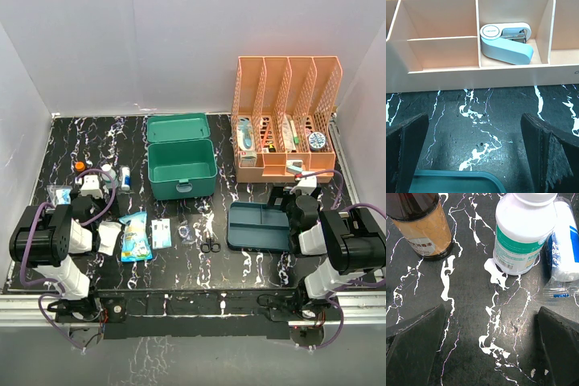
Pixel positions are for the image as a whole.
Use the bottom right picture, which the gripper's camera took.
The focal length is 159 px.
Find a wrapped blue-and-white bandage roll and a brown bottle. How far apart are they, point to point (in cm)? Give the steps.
Wrapped blue-and-white bandage roll: pixel (565, 245), depth ≈ 14.8 cm
Brown bottle: pixel (419, 225), depth ≈ 12.4 cm
Difference across the image ≈ 12.7 cm
Depth difference = 14.8 − 12.4 = 2.4 cm
Total distance = √(difference across the image² + depth difference²) = √(12.7² + 2.4²) = 12.9 cm
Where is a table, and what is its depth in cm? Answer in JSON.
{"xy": [491, 350], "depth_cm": 14.3}
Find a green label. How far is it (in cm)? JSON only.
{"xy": [516, 245], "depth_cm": 12.1}
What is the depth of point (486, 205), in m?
0.201
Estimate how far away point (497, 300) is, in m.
0.159
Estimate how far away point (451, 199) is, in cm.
20.3
